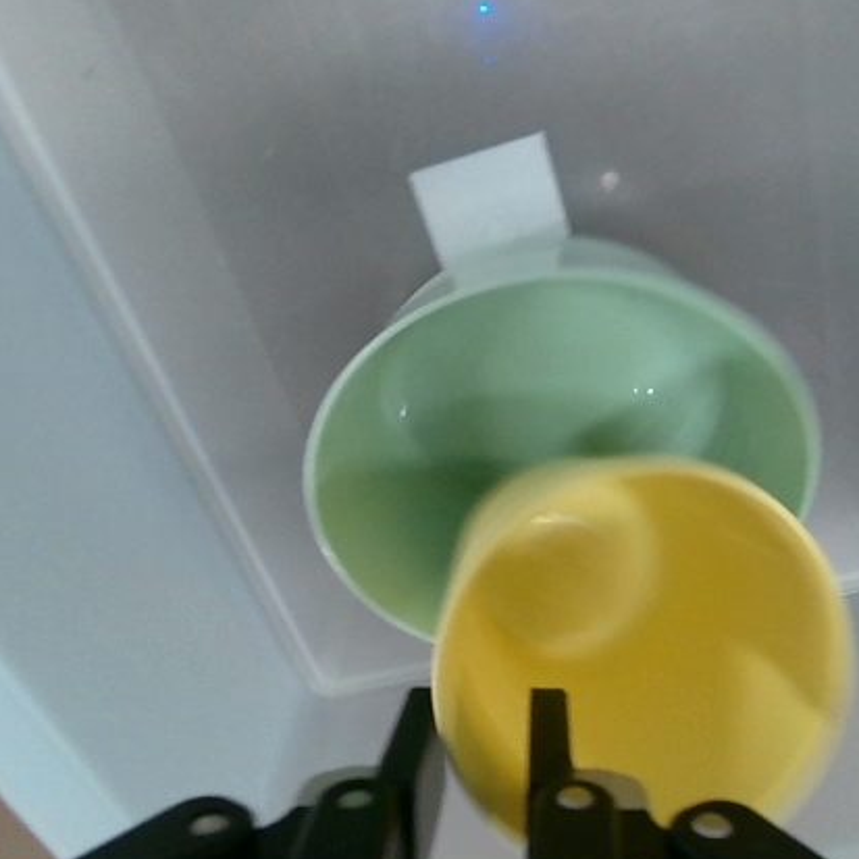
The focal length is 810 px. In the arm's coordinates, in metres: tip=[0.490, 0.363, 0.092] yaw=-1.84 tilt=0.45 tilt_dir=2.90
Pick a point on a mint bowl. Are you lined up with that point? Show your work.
Mint bowl: pixel (489, 435)
Going straight down, the gripper lands at: (489, 662)
Offset right in the picture: about -0.001 m
Offset up in the picture: about 0.017 m
Picture right, in the arm's axes = (cos(yaw), sin(yaw)) = (cos(-1.84), sin(-1.84)) = (-0.266, -0.964)
Picture up, in the arm's axes = (-sin(yaw), cos(yaw)) = (0.964, -0.266)
Move = offset right * picture right + offset up * picture up = -0.001 * (-0.266, -0.964) + 0.017 * (0.964, -0.266) = (0.017, -0.004) m
Goal = tip + move = (0.490, 0.363) + (0.017, -0.004) = (0.507, 0.359) m
Length of the move = sqrt(0.017^2 + (-0.004)^2) = 0.017 m
Lined up (within 0.02 m)? 0.017 < 0.02, so yes
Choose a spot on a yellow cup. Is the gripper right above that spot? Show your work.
Yellow cup: pixel (645, 639)
Going straight down, the gripper lands at: (489, 662)
Offset right in the picture: about 0.037 m
Offset up in the picture: about -0.003 m
Picture right, in the arm's axes = (cos(yaw), sin(yaw)) = (cos(-1.84), sin(-1.84)) = (-0.266, -0.964)
Picture up, in the arm's axes = (-sin(yaw), cos(yaw)) = (0.964, -0.266)
Move = offset right * picture right + offset up * picture up = 0.037 * (-0.266, -0.964) + (-0.003) * (0.964, -0.266) = (-0.013, -0.035) m
Goal = tip + move = (0.490, 0.363) + (-0.013, -0.035) = (0.477, 0.328) m
Length of the move = sqrt((-0.013)^2 + (-0.035)^2) = 0.037 m
Lined up (within 0.02 m)? 0.037 >= 0.02, so no
